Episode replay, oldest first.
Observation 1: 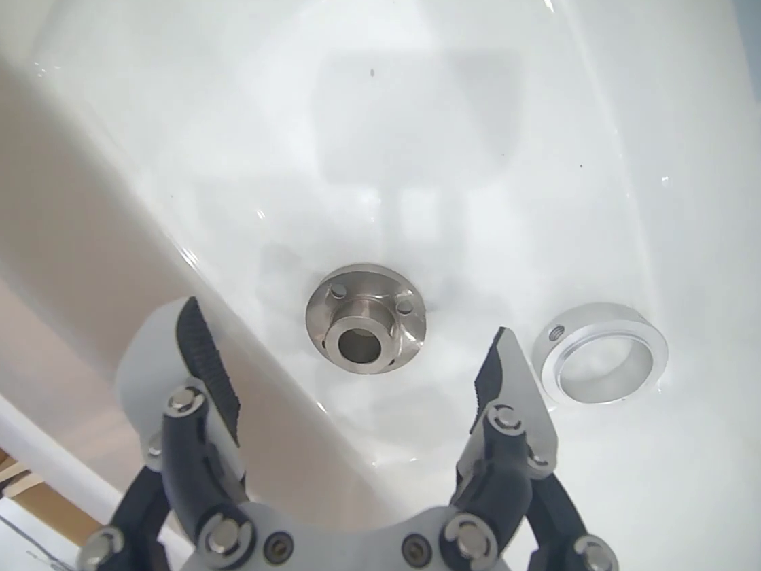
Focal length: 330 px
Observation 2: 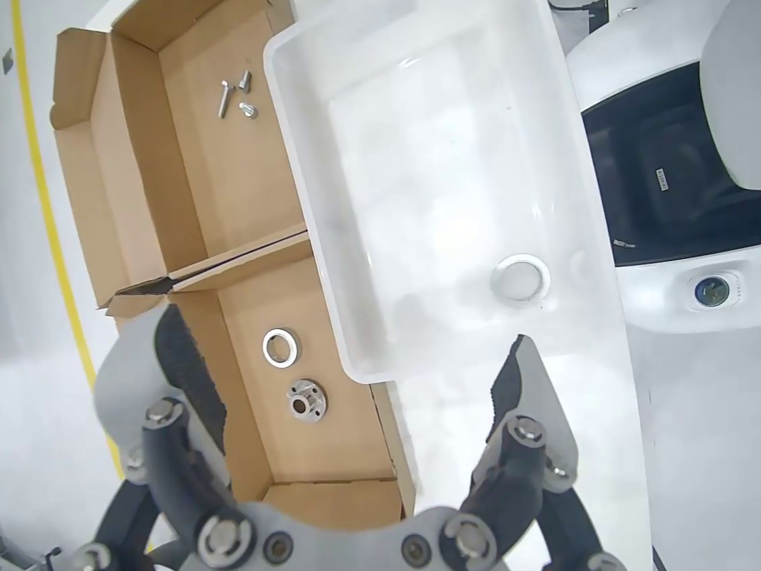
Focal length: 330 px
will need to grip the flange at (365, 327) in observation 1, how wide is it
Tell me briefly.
I'd estimate 5.2 centimeters.
